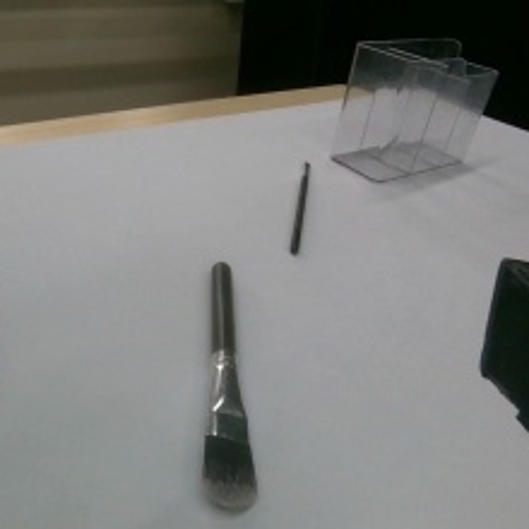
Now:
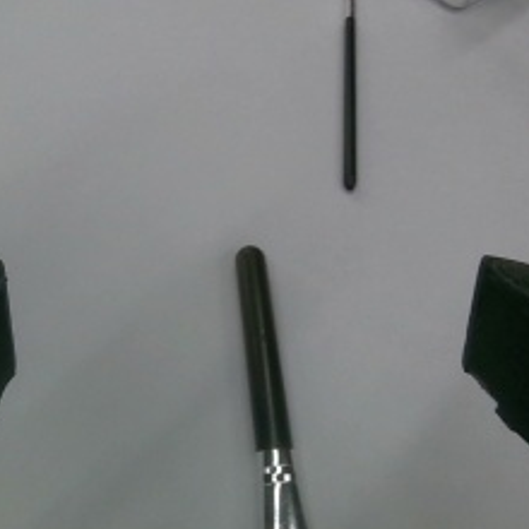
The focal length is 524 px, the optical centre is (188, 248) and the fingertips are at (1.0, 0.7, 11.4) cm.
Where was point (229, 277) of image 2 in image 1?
[203, 285]
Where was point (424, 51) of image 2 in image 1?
[354, 199]
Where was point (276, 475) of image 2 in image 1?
[219, 362]
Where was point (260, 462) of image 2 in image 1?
[213, 362]
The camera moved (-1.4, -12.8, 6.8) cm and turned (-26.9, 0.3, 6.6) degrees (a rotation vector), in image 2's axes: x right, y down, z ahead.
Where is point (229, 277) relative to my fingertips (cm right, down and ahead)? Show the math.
Same point in image 1: (203, 285)
Lens distortion: small
With the camera's turn undone = (203, 285) rotated by (26.9, -0.3, -6.6) degrees = (191, 26)
Disparity in y = 26 − 277 = -251 px
Pixels from centre = 26 − 248 = -222 px
Depth = (focal length × move down − pixels from centre × move ahead) ÷ disparity = (524 × (-12.8) − (-222) × 6.8) ÷ (-251) = (-6707.2 − (-1509.6)) ÷ (-251) = -5197.6 ÷ (-251) = 20.7 cm
Right of the camera = (x − centre x) × depth ÷ focal length = (229 − 188) × 20.7 ÷ 524 = 1.6 cm
Down from the camera = (y − centre y) × depth ÷ focal length = (277 − 248) × 20.7 ÷ 524 = 1.1 cm
Offset = (right, down, depth) − fingertips = (1.6, 1.1, 20.7) − (1.0, 0.7, 11.4) = (0.6, 0.4, 9.3) cm
If I closed now, would that point be between the fingertips? no
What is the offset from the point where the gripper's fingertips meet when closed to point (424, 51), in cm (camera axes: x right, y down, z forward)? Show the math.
Same point in image 1: (354, 199)
Lens distortion: small
With the camera's turn undone = (354, 199) rotated by (26.9, -0.3, -6.6) degrees = (358, -106)
Disparity in y = -106 − 51 = -157 px
Pixels from centre = -106 − 248 = -354 px
Depth = (focal length × move down − pixels from centre × move ahead) ÷ disparity = (524 × (-12.8) − (-354) × 6.8) ÷ (-157) = (-6707.2 − (-2407.2)) ÷ (-157) = -4300 ÷ (-157) = 27.4 cm
Right of the camera ≈ 12.5 cm
Down from the camera ≈ -10.4 cm
Offset = (right, down, depth) − fingertips = (12.5, -10.4, 27.4) − (1.0, 0.7, 11.4) = (11.5, -11.1, 16.0) cm
If I closed now, would that point be between the fingertips? no
